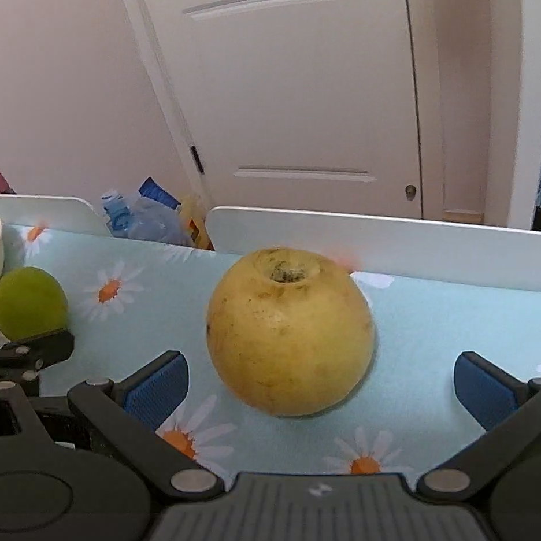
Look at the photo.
the large yellow apple grasp width: 6.7 cm
the large yellow apple depth from viewpoint: 15.5 cm
